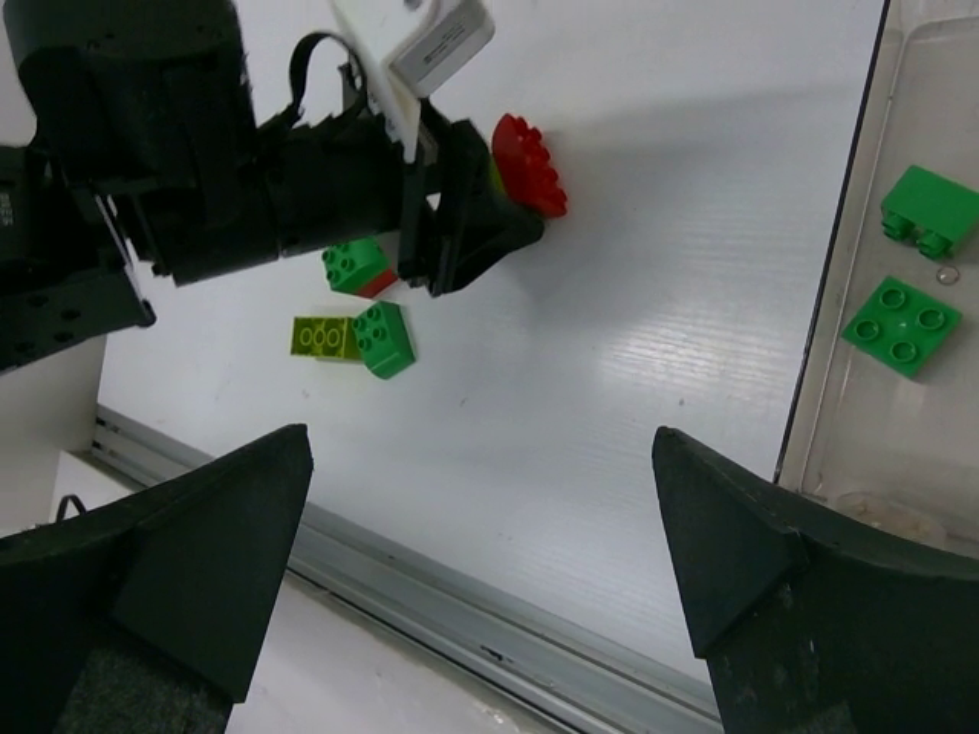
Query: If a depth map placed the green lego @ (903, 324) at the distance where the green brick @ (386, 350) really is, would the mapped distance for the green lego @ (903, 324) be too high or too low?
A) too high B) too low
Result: A
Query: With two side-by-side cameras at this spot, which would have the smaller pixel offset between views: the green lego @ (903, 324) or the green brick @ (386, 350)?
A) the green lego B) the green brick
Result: B
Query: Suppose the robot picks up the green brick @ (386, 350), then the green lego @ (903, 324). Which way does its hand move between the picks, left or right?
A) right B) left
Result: A
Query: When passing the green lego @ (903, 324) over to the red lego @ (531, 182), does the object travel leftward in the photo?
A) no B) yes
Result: B
